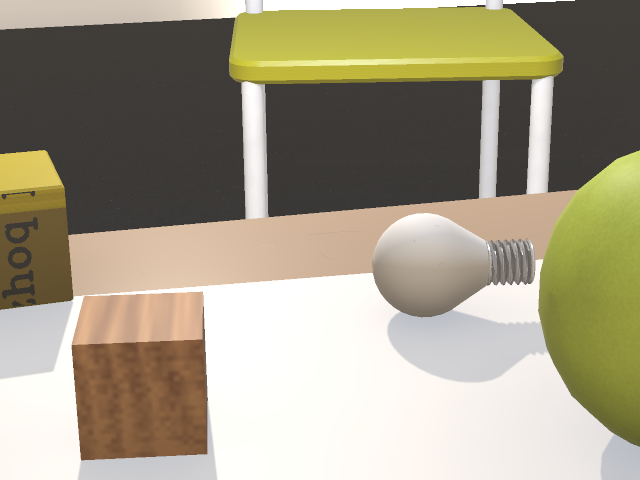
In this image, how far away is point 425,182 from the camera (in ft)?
8.782

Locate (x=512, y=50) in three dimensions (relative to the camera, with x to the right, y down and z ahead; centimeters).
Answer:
(25.4, -25.0, 165.4)

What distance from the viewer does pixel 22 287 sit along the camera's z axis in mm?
383

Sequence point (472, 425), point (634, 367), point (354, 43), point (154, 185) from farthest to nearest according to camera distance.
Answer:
point (154, 185) > point (354, 43) > point (472, 425) > point (634, 367)

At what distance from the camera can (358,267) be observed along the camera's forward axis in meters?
0.417

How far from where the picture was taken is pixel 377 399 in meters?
0.324

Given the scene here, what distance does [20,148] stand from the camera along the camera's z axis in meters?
2.971

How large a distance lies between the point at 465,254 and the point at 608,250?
0.096 meters

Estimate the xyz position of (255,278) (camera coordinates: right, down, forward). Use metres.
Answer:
(-0.021, 0.013, 0.408)

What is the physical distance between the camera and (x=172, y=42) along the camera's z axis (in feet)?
13.950

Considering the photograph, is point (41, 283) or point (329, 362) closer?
point (329, 362)

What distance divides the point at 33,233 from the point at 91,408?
4.02 inches

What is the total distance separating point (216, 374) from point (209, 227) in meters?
0.126

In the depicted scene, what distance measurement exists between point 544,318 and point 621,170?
0.125ft

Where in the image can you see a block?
(141, 376)

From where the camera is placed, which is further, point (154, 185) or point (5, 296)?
point (154, 185)

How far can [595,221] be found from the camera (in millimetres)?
274

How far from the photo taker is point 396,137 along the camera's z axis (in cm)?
303.4
